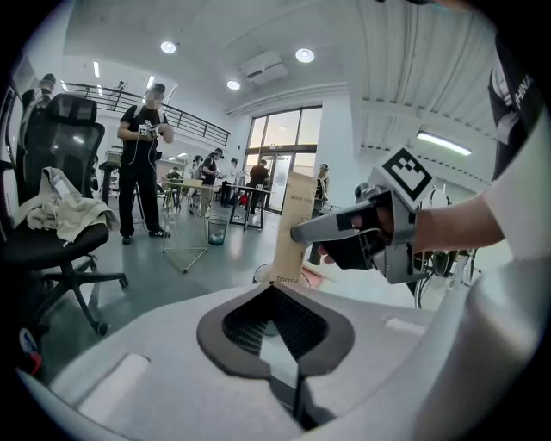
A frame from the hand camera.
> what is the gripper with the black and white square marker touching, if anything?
it looks like it's holding or touching a tall tan cardboard-coloured piece.
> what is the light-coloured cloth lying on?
the seat of the black chair
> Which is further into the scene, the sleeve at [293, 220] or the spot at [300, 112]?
That's the spot at [300, 112].
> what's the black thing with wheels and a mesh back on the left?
it's an office chair.
